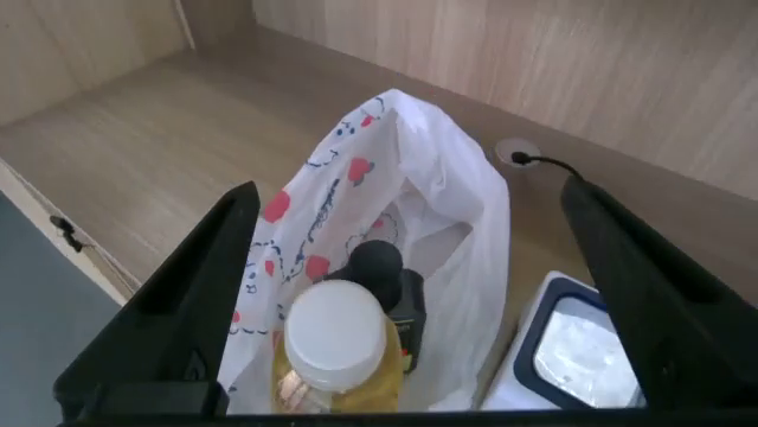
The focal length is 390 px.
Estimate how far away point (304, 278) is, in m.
0.304
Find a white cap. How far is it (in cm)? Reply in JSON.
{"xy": [335, 332], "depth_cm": 13.9}
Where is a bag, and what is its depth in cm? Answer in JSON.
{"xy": [396, 183], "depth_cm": 41.6}
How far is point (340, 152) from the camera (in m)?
0.323
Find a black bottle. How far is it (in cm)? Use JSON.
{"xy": [374, 271], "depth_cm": 21.6}
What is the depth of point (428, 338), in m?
0.314
